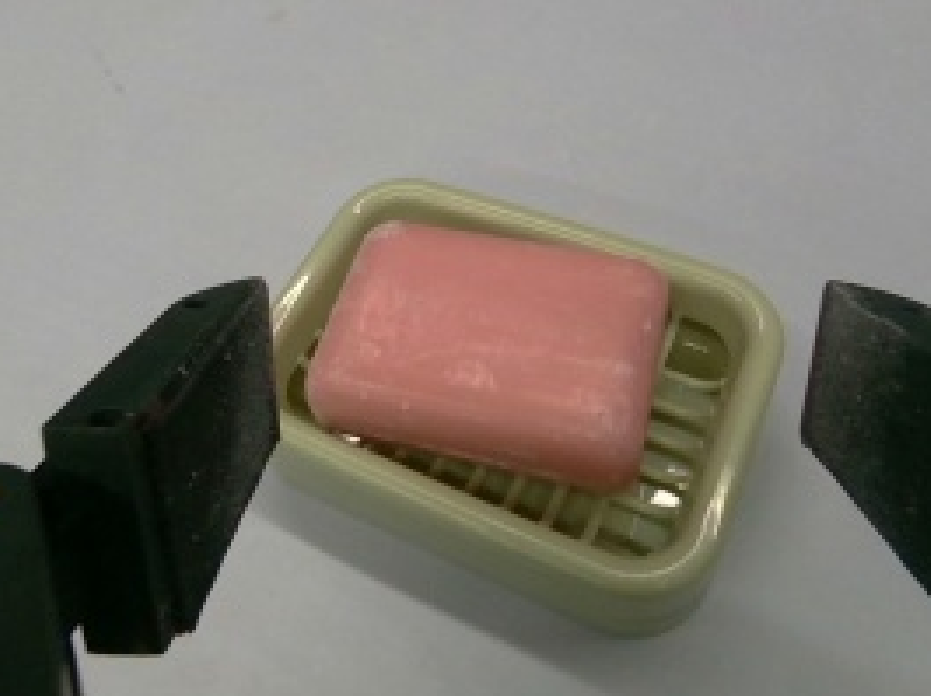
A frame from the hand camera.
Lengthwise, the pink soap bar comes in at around 73 mm.
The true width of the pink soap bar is 52 mm.
